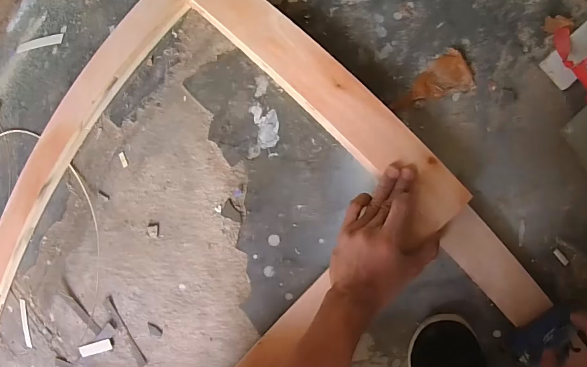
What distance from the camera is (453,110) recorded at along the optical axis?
1.559 feet

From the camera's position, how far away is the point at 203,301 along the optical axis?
1.768 feet

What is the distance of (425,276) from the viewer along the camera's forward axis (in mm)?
488

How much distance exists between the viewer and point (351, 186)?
0.491 metres

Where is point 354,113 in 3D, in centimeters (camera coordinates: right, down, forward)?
(6.7, -8.2, 46.0)

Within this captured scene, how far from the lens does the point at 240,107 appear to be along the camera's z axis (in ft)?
1.719

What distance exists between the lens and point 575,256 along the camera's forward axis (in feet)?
1.441

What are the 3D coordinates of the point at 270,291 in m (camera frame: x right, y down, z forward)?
(-0.032, 0.139, 0.512)

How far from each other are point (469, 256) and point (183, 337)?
0.413 meters

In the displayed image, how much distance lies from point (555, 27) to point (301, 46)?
13.53 inches

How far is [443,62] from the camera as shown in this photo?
0.473 metres

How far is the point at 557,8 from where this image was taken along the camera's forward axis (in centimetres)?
44.8

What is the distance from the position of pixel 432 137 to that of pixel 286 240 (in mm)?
225

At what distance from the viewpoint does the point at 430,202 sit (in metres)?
0.445

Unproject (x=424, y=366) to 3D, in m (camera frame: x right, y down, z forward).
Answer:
(0.155, 0.221, 0.432)
